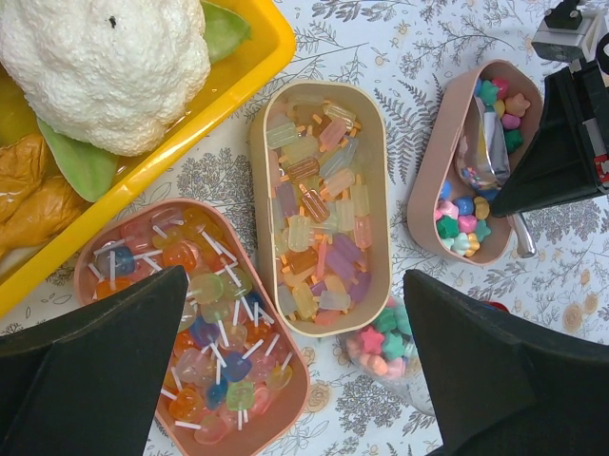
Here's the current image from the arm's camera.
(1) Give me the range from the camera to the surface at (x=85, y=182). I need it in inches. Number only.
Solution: 8.5
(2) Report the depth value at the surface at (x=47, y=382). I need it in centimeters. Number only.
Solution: 6.8
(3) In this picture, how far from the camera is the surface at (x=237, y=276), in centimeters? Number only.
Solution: 27.7
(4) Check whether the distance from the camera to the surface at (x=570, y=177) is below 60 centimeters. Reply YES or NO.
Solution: YES
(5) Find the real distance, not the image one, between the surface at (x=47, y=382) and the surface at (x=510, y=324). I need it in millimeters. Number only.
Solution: 99
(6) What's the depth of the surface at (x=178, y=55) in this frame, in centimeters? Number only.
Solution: 20.4
